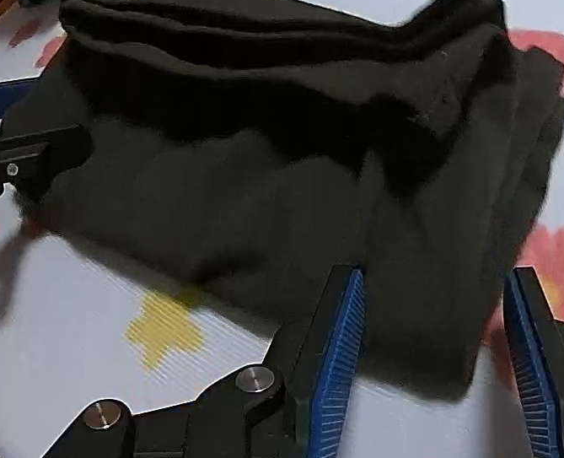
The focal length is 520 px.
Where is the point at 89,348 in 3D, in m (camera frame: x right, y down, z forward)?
(-0.070, 0.043, 0.179)

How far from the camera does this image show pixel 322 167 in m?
0.17

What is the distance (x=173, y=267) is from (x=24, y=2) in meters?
0.33

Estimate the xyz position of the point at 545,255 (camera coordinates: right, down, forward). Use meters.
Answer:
(0.075, 0.009, 0.141)

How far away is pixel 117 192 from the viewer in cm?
19.6

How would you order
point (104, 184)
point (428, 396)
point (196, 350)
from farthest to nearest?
point (104, 184) → point (196, 350) → point (428, 396)

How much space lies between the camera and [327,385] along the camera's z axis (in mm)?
86

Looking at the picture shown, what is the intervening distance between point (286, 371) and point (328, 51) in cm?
11.3

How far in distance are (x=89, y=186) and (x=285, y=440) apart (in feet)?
0.51

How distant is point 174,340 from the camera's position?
0.559 feet

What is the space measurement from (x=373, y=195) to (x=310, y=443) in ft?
0.30

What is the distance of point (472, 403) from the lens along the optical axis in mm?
129

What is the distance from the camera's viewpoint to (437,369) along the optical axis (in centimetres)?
13.3

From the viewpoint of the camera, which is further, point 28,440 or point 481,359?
point 28,440

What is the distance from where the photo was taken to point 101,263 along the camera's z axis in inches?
7.79

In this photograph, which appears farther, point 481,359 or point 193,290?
point 193,290

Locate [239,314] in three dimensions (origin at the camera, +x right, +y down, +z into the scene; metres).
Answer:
(-0.014, 0.027, 0.168)

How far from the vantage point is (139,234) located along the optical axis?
0.601 ft

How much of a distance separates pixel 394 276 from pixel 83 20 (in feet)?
0.53

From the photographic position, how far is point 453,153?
15.0 cm

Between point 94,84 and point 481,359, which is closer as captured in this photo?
point 481,359

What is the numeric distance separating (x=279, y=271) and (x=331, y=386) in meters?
0.07

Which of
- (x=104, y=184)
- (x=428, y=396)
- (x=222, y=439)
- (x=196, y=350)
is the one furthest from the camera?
(x=104, y=184)
